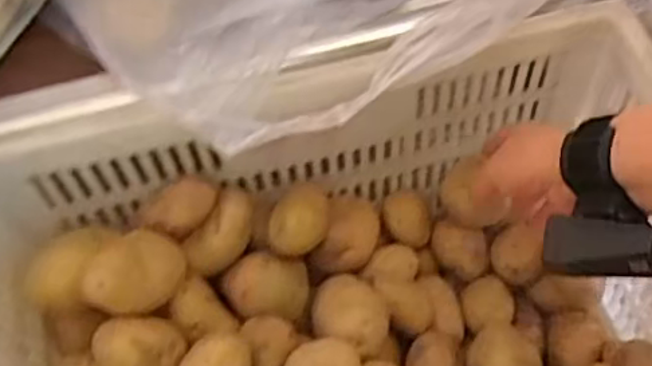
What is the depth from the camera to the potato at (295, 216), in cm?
53.7
